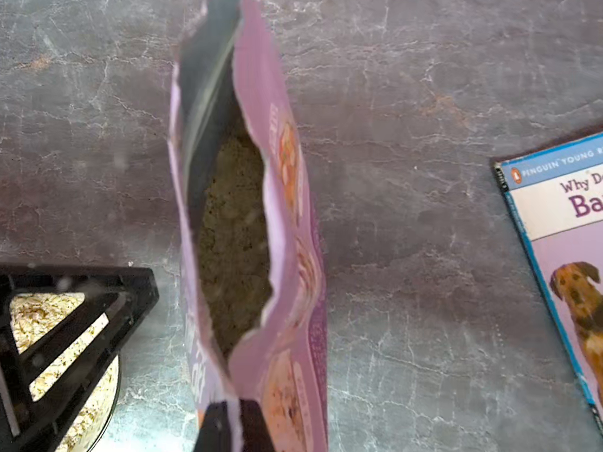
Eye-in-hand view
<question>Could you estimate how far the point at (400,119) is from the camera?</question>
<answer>roughly 341 millimetres</answer>
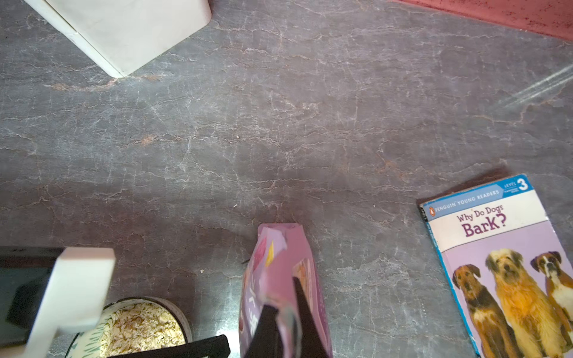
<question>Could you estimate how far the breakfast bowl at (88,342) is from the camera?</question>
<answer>roughly 199 millimetres</answer>
